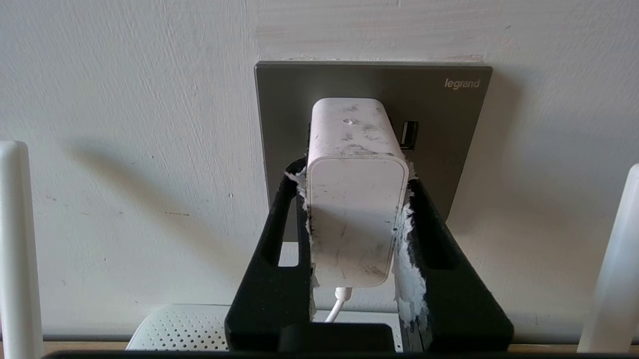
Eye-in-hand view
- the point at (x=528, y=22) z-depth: 5 inches
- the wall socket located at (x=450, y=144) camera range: 5 inches
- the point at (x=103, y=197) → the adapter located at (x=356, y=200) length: 6 inches
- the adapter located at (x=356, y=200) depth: 4 inches
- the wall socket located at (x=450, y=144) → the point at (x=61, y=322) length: 11 inches
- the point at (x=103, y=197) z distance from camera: 7 inches
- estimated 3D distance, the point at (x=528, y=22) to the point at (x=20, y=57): 8 inches
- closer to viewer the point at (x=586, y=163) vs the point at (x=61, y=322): the point at (x=586, y=163)
